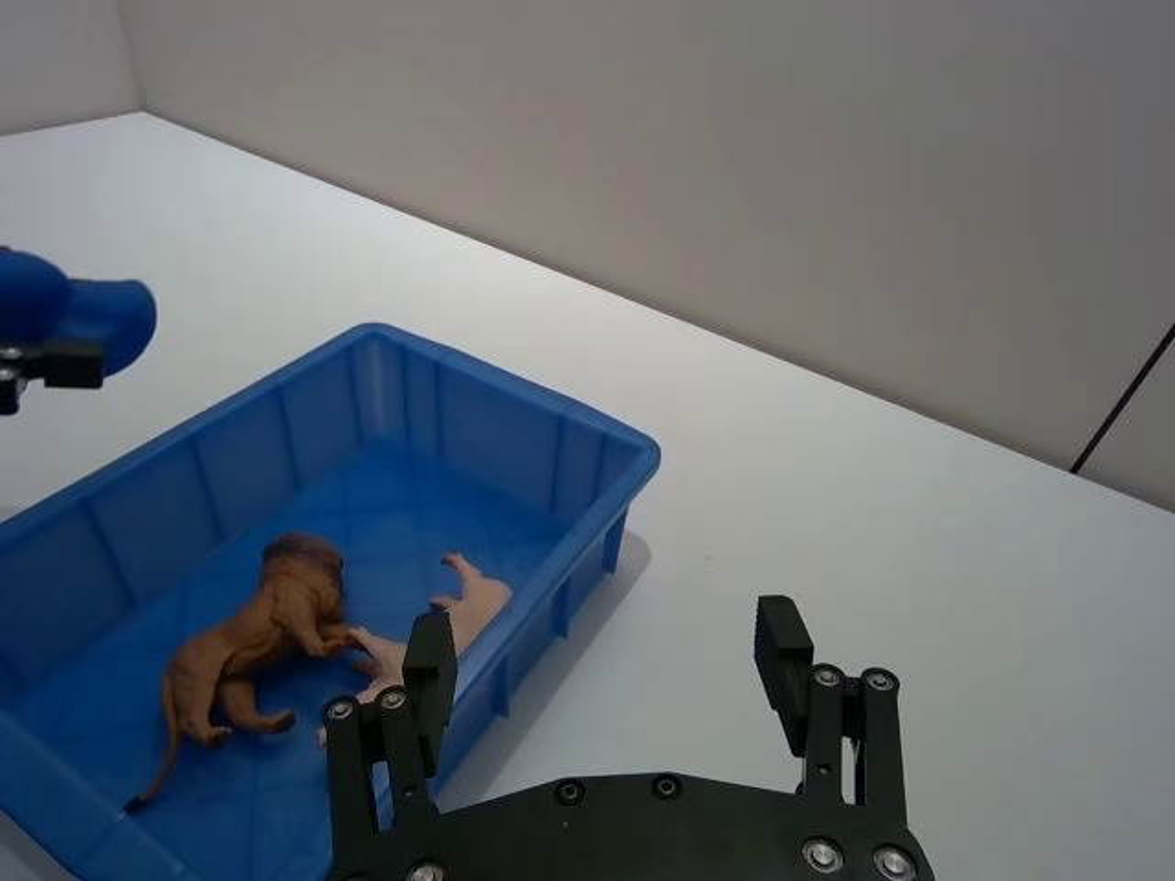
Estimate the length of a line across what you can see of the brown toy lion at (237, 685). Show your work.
Real span ≈ 5.2 cm
Opposite edges: (187, 643), (288, 728)
Span in pixels = √((288 - 187)² + (728 - 643)²) = 132 px
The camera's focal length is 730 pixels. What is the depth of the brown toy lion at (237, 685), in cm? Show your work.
Depth = focal length × real span / span in pixels = 730 × 5.2 / 132 = 28.8 cm
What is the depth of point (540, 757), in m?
0.284
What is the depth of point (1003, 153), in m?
0.412
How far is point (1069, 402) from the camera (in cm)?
45.8
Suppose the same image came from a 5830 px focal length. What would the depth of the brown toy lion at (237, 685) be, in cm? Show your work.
Depth = focal length × real span / span in pixels = 5830 × 5.2 / 132 = 229.7 cm
